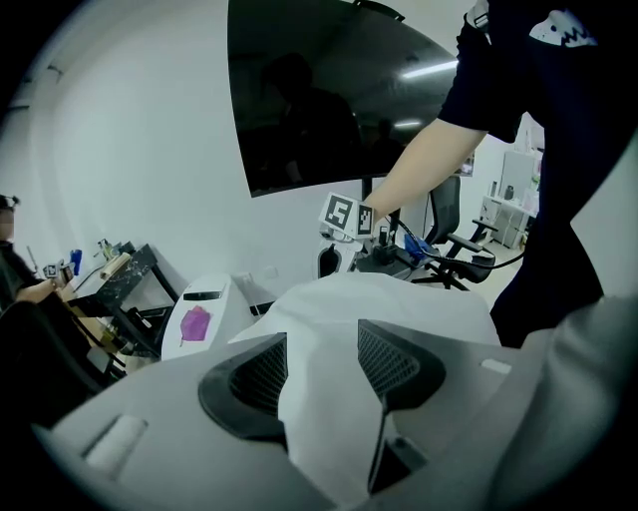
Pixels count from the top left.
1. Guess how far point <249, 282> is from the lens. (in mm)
About 1031 millimetres from the camera.
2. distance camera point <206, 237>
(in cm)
It's 79.5 centimetres away.
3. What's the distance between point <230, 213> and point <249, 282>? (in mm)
Just about 519 millimetres.
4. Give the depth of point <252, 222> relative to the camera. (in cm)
It's about 84.5 centimetres away.
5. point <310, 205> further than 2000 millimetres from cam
no
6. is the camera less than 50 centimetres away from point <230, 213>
no
